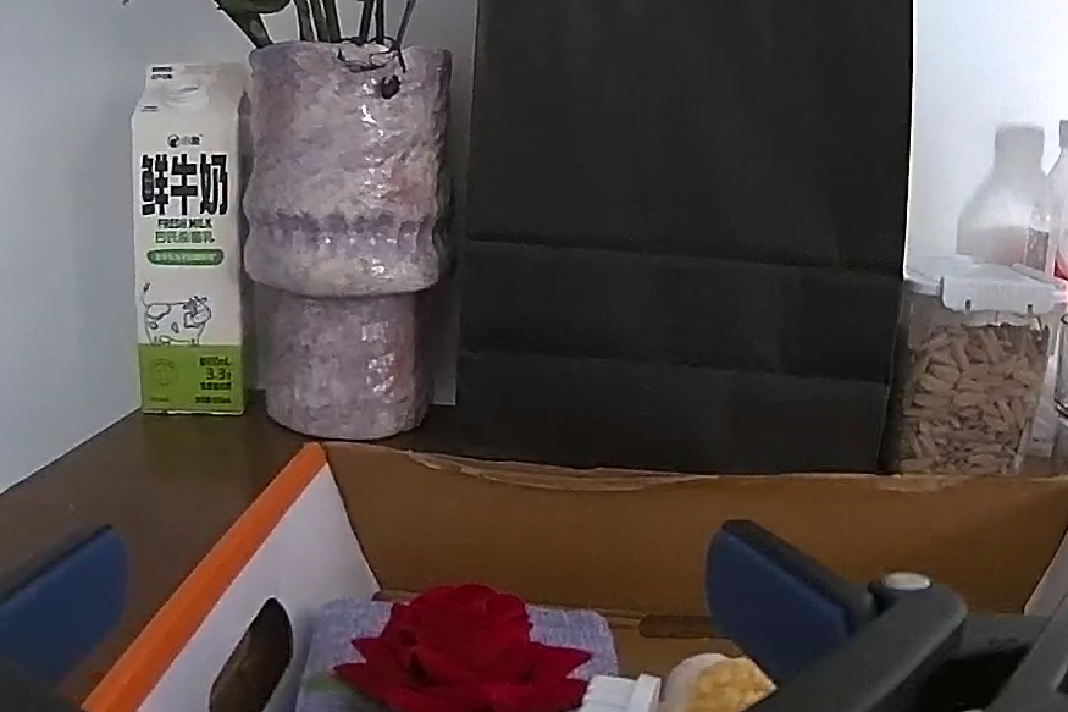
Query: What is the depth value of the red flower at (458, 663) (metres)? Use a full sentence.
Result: The red flower at (458, 663) sits 0.212 metres from the camera.
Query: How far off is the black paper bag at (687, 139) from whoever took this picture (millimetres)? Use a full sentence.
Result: From the viewpoint of this photo, the black paper bag at (687, 139) is 493 millimetres away.
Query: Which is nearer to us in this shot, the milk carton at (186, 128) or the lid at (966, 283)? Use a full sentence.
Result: The nearer to the camera, of the milk carton at (186, 128) and the lid at (966, 283), is the lid.
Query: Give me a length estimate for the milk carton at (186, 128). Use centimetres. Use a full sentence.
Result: Based on the photo, the length of the milk carton at (186, 128) is estimated at 23.6 centimetres.
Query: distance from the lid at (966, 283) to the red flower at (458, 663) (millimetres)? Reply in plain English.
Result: Straight-line distance, the lid at (966, 283) to the red flower at (458, 663): 401 millimetres.
